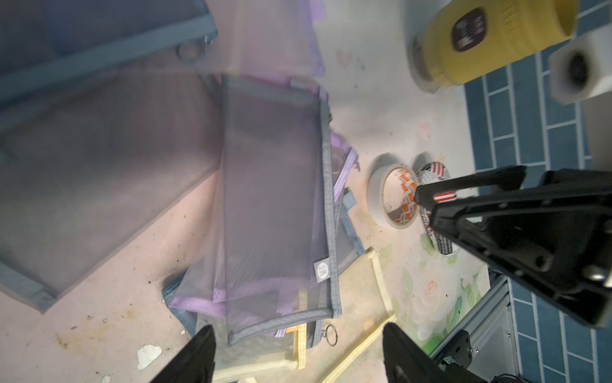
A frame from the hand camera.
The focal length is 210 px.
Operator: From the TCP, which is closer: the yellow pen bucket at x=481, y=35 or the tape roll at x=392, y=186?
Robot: The tape roll.
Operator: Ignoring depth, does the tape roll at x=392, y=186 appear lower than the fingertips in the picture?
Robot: No.
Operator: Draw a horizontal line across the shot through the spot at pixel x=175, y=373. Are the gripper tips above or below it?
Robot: Above.
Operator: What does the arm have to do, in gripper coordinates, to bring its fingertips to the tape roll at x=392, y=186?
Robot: Right: 14.1 cm / down: 4.3 cm / forward: 24.1 cm.
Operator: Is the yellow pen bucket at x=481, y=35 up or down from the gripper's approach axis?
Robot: Up.
